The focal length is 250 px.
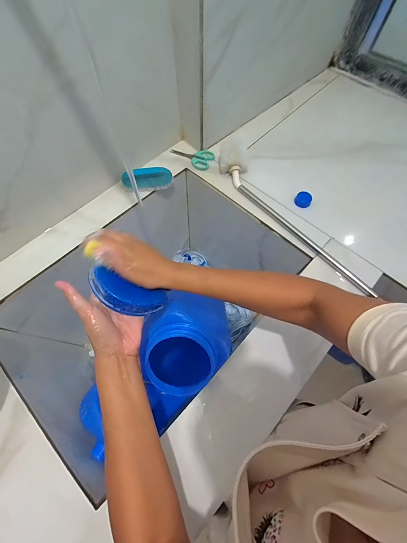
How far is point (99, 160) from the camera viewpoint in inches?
22.36

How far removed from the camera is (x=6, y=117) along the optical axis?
407 mm

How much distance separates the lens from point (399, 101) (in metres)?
0.791

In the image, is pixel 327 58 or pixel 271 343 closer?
pixel 271 343

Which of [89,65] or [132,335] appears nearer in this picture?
[132,335]

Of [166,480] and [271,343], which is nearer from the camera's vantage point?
[166,480]

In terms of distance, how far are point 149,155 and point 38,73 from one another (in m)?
0.296

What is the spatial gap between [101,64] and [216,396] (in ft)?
2.193

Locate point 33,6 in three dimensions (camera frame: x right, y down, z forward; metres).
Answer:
(-0.231, -0.360, 0.343)

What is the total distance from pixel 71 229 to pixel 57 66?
12.16 inches

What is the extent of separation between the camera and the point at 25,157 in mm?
467

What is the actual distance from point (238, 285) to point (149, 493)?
260mm

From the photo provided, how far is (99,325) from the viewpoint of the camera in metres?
0.310

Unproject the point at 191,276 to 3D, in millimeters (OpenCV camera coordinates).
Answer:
(-17, 8, 366)

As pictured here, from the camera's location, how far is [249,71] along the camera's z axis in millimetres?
631

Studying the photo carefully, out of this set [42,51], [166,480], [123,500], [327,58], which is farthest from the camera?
[327,58]

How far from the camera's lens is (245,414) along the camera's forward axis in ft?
1.461

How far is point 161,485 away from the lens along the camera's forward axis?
283 mm

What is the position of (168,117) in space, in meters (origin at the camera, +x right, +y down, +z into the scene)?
(-0.086, -0.382, 0.626)

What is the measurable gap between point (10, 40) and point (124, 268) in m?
0.354

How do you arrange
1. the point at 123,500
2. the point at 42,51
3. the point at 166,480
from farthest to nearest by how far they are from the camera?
the point at 42,51
the point at 166,480
the point at 123,500

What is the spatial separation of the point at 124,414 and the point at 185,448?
17.4cm

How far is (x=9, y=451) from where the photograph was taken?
0.411 meters
